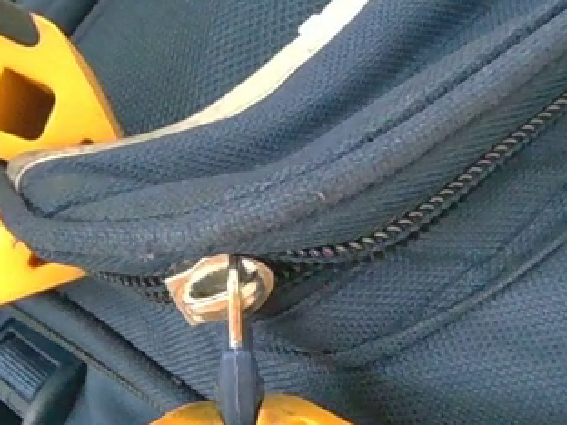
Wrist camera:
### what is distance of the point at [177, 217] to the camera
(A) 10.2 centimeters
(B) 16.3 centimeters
A

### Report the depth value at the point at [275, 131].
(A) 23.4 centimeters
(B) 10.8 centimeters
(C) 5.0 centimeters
B

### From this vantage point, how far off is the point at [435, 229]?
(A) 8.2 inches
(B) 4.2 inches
B

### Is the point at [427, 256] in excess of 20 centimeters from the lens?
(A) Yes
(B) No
B

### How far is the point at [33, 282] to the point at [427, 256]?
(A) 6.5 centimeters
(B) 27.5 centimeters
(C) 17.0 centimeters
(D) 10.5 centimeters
A

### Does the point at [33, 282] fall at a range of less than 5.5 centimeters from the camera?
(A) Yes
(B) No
B

